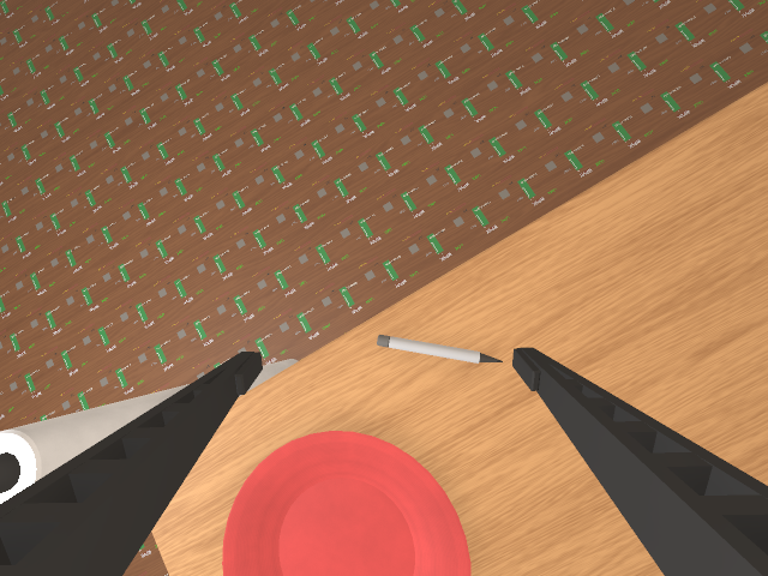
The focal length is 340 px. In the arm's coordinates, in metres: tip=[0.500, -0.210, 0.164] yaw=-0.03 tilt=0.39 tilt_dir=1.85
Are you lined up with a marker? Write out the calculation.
Marker: pixel (435, 349)
Going straight down, the gripper lands at: (415, 335)
Gap right in the picture: about 0.019 m
Gap up in the picture: about -0.014 m
Picture right, in the arm's axes = (cos(yaw), sin(yaw)) = (cos(-0.03), sin(-0.03)) = (1.000, -0.030)
Picture up, in the arm's axes = (-sin(yaw), cos(yaw)) = (0.030, 1.000)
Move = gap right * picture right + gap up * picture up = 0.019 * (1.000, -0.030) + (-0.014) * (0.030, 1.000) = (0.019, -0.015) m
New position = tip + move = (0.500, -0.210) + (0.019, -0.015) = (0.519, -0.225) m
Distance to move = sqrt(0.019^2 + (-0.015)^2) = 0.024 m
Lined up (within 0.02 m)? 0.024 >= 0.02, so no
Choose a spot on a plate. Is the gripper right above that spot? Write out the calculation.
Plate: pixel (343, 514)
Going straight down, the gripper lands at: (415, 335)
Gap right in the picture: about -0.078 m
Gap up in the picture: about -0.178 m
Picture right, in the arm's axes = (cos(yaw), sin(yaw)) = (cos(-0.03), sin(-0.03)) = (1.000, -0.030)
Picture up, in the arm's axes = (-sin(yaw), cos(yaw)) = (0.030, 1.000)
Move = gap right * picture right + gap up * picture up = -0.078 * (1.000, -0.030) + (-0.178) * (0.030, 1.000) = (-0.083, -0.176) m
New position = tip + move = (0.500, -0.210) + (-0.083, -0.176) = (0.417, -0.386) m
Distance to move = sqrt((-0.083)^2 + (-0.176)^2) = 0.195 m
Lined up (within 0.02 m)? 0.195 >= 0.02, so no
